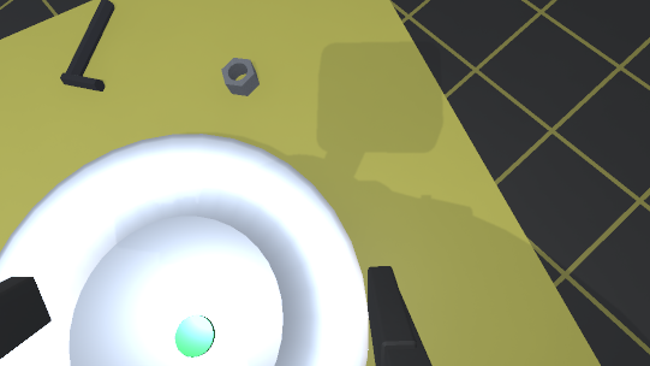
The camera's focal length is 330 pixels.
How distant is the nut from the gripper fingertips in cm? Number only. 17
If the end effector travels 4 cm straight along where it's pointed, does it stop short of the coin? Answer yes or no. Yes.
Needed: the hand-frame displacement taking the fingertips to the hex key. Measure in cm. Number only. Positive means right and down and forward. [-14, -8, 18]
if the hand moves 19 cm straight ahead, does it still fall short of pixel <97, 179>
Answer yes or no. No.
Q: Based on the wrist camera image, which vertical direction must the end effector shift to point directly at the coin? down
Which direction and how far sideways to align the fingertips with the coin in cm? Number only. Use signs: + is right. -4
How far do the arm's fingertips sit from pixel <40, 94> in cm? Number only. 25
